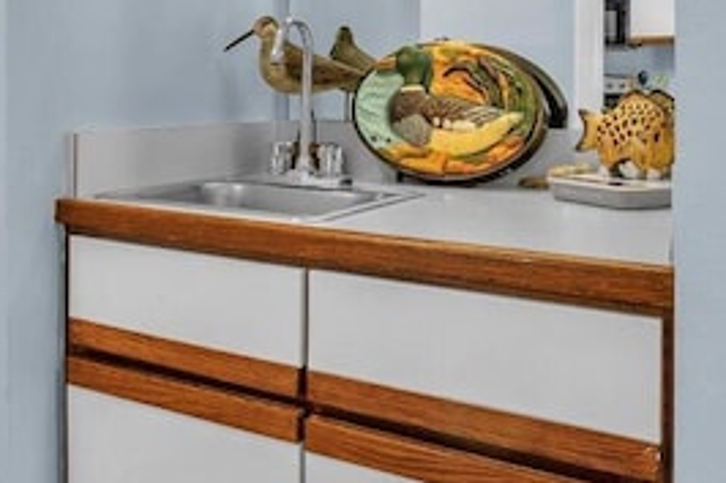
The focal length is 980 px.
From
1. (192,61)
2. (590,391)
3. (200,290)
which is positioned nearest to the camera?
(590,391)

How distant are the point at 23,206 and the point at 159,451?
1.26ft

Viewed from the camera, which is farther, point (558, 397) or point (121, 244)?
point (121, 244)

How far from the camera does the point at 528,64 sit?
68.2 inches

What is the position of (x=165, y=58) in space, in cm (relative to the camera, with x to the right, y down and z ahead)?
(-33, -30, 160)

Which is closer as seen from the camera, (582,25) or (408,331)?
(408,331)

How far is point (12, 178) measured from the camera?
130cm

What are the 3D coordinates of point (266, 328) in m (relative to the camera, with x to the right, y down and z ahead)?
(-0.12, 0.11, 1.24)

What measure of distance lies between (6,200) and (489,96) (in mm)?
829

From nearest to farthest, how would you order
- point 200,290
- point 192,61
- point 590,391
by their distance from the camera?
point 590,391 → point 200,290 → point 192,61

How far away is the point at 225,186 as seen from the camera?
1670 millimetres

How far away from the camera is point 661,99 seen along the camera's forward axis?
4.97ft

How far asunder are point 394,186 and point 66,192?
62cm

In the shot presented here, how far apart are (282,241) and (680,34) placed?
516mm

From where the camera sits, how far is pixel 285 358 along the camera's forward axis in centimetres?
123

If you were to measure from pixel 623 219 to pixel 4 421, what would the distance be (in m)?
0.88

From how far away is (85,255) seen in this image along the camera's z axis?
4.56 feet

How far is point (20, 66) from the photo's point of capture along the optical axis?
4.23 ft

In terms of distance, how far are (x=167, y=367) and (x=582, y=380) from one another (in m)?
0.55

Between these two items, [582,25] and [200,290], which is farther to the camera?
[582,25]

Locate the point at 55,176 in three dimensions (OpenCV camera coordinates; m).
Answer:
(-0.44, -0.09, 1.38)

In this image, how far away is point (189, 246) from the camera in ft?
4.18

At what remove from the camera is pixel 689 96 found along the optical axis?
88 centimetres
